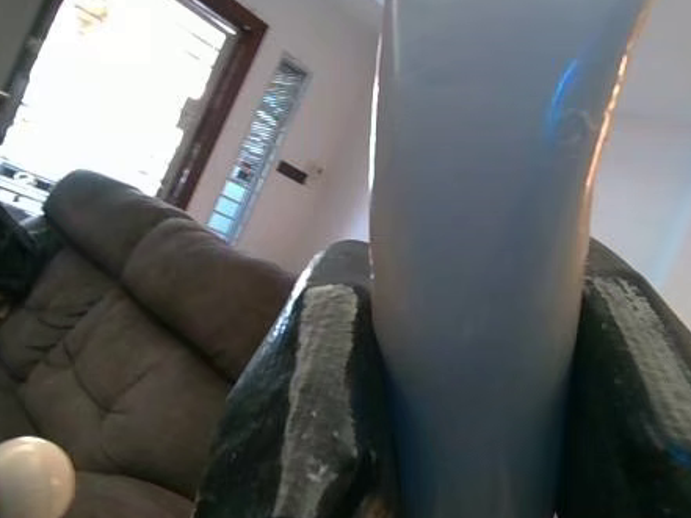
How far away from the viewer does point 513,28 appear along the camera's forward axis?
2.42 inches

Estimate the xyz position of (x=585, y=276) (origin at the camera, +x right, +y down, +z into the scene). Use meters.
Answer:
(0.026, 0.002, 0.068)

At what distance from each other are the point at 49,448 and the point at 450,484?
14.2 centimetres

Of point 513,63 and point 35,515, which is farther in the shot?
point 35,515

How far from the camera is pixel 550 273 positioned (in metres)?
0.060

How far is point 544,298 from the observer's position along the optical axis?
6.0cm

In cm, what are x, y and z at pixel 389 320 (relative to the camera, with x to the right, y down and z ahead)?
(0.5, 0.6, 6.5)

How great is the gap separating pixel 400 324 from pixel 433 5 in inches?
1.28

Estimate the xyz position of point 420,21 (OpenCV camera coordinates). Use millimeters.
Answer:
(8, -24, 64)

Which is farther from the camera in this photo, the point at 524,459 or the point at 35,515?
the point at 35,515

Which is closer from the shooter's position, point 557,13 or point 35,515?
point 557,13

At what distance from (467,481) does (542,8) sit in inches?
1.91

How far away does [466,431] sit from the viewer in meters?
0.065

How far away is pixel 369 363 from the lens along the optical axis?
0.064 m

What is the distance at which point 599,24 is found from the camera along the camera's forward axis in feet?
0.198

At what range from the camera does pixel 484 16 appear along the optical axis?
0.062 m

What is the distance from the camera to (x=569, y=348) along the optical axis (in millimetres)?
63

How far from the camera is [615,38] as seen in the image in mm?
61

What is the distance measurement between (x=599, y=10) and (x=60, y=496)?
0.172 metres
